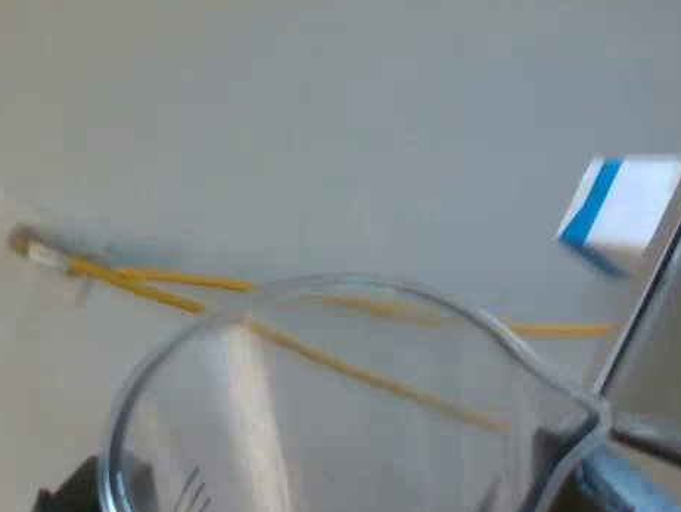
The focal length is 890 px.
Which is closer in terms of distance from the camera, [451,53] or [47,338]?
[47,338]

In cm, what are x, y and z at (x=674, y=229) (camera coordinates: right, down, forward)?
(9.6, -0.7, 26.4)

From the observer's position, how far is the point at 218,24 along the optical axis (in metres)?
0.960

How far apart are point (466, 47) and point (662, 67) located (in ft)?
0.861

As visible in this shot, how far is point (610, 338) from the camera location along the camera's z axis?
265mm

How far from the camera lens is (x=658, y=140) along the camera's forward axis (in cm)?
84.3

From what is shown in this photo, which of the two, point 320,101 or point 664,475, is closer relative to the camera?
point 664,475

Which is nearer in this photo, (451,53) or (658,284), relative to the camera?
(658,284)

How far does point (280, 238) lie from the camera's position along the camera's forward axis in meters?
1.013

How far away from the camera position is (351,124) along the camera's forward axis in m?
1.034

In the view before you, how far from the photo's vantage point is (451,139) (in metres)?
1.082

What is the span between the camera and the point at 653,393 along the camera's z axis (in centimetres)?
24.5

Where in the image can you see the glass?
[314,427]

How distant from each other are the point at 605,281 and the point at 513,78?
33.5cm

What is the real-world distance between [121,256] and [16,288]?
11.0 centimetres

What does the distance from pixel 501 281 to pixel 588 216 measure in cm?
16.3

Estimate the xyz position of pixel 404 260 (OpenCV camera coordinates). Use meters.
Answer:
(0.074, 0.005, 1.037)

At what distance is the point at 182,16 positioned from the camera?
0.943m
